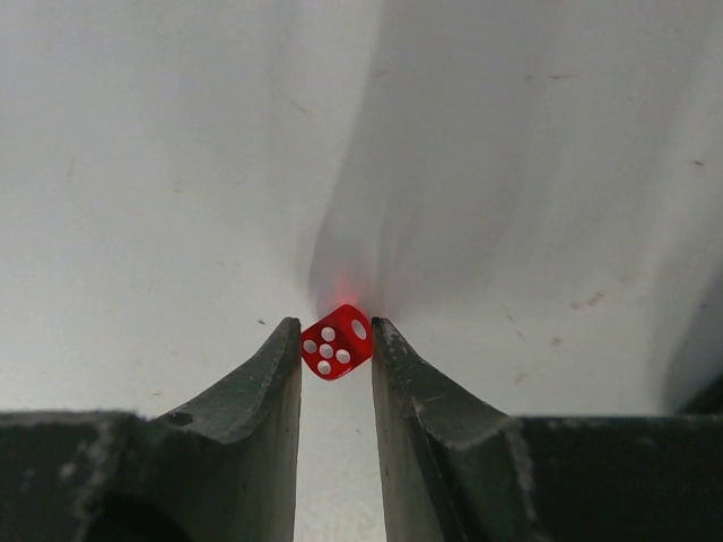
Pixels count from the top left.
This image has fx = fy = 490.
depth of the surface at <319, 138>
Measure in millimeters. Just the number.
148
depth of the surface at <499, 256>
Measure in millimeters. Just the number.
143
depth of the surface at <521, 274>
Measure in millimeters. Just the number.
142
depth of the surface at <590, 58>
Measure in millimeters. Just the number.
128
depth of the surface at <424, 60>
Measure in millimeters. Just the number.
137
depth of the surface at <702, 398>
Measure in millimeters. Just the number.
127
